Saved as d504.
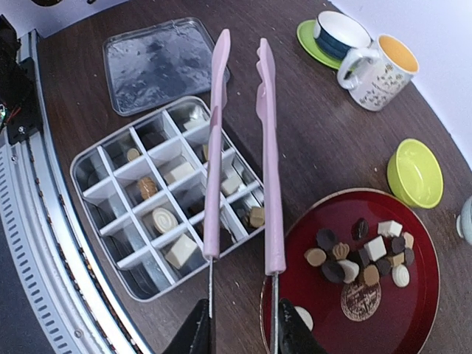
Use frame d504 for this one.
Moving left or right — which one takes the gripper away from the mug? left
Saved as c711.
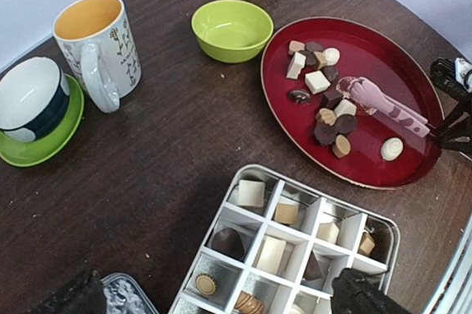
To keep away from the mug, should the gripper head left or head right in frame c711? right
